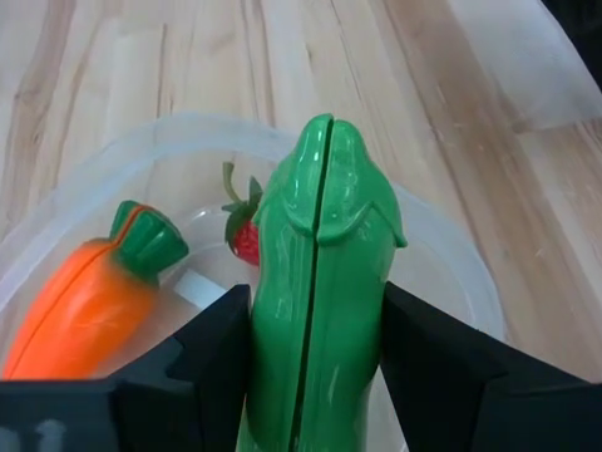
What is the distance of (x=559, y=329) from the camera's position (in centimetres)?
15.2

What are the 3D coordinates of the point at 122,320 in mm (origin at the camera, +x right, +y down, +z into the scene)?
(-66, 35, 145)

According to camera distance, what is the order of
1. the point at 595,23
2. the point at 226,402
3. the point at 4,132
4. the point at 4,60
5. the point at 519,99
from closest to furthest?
1. the point at 226,402
2. the point at 595,23
3. the point at 519,99
4. the point at 4,132
5. the point at 4,60

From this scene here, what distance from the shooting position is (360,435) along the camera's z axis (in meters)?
0.09

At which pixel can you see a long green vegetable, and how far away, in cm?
[315, 251], 8.5 cm

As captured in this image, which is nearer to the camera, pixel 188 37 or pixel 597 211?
pixel 597 211

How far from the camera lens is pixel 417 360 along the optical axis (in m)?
0.08

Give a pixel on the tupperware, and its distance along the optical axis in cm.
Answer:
(457, 283), 16.5 cm

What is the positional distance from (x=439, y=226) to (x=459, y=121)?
0.201 ft

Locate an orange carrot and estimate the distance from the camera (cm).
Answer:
(82, 308), 14.0 cm

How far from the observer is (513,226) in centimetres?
17.3

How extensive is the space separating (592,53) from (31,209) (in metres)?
0.28

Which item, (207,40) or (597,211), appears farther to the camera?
(207,40)

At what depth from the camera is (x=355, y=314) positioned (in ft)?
0.28

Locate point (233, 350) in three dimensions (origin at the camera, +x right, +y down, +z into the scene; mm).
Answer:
(-13, 24, 77)

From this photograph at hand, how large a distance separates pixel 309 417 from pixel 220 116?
18.4 centimetres

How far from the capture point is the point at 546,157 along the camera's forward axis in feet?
0.61

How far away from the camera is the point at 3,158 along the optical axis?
9.53 inches

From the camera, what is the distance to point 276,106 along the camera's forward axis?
0.23 meters

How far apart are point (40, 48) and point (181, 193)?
20.3 cm
